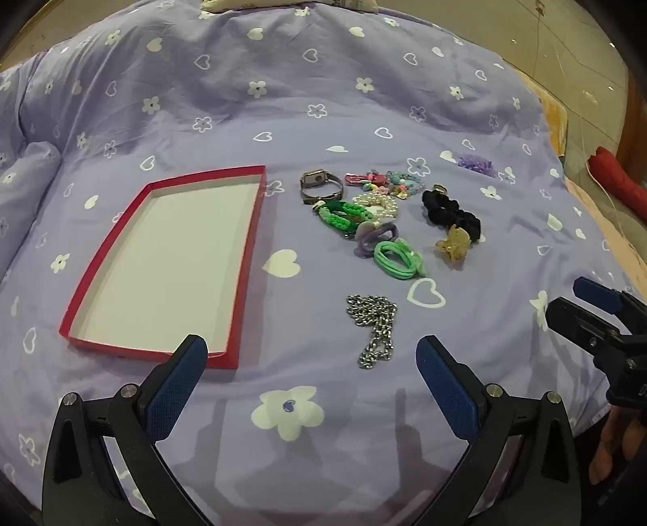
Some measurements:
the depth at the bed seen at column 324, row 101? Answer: Approx. 46.7 centimetres
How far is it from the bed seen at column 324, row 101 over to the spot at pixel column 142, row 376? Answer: Approx. 57.8 centimetres
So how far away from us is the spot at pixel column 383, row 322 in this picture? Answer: Approx. 19.2 centimetres
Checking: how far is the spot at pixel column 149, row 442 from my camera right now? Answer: Approx. 4.4 centimetres
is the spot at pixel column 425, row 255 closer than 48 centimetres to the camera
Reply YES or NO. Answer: YES
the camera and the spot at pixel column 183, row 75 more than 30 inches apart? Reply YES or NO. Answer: NO
